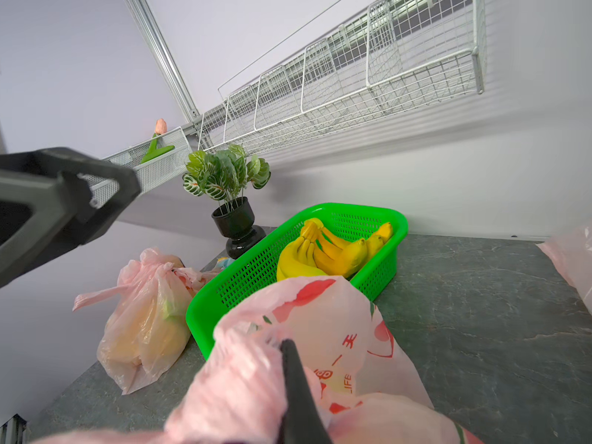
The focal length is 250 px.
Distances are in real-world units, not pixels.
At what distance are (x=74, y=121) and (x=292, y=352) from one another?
2.519ft

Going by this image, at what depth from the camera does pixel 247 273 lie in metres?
0.511

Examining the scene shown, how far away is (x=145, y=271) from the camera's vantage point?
46.1 cm

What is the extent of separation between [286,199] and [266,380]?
0.694 m

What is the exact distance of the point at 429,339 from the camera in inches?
13.89

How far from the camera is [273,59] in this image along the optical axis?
20.88 inches

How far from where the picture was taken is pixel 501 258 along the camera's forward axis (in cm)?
42.0

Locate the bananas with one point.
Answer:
[336,253]

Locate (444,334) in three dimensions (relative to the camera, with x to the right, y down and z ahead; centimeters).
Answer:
(19.3, 13.8, 35.1)

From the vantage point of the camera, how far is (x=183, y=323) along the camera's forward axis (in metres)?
0.459

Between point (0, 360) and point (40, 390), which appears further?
point (40, 390)

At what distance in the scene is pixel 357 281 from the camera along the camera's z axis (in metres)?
0.348

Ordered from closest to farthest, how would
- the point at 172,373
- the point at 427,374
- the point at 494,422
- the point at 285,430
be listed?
the point at 285,430 < the point at 494,422 < the point at 427,374 < the point at 172,373

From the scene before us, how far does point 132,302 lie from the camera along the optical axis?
0.438 metres

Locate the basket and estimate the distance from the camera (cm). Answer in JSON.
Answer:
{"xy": [248, 276], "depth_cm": 51.1}

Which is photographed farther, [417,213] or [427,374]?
[417,213]

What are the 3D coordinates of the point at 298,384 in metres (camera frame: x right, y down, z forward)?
(0.000, 0.043, 0.071)

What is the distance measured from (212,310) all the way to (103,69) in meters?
0.651

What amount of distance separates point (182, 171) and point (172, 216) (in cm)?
18.0
